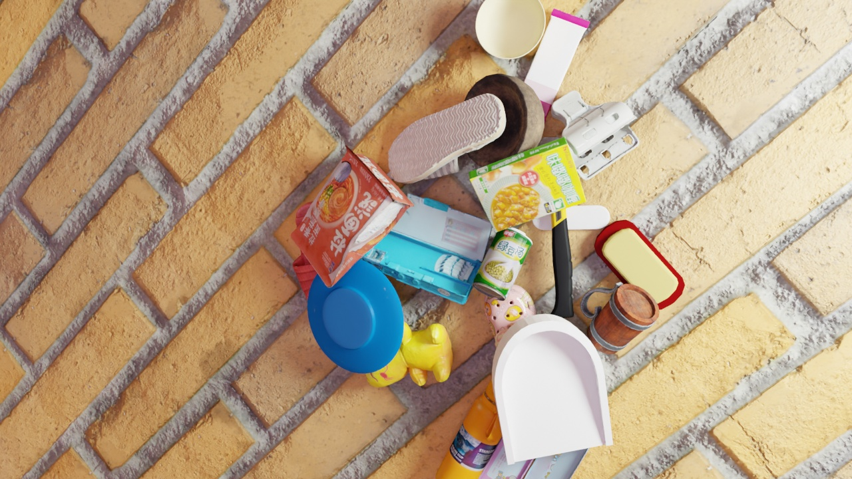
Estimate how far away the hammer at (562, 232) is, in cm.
108.8
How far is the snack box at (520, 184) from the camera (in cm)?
103.3
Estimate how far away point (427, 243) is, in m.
1.109
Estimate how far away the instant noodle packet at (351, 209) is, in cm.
114.7
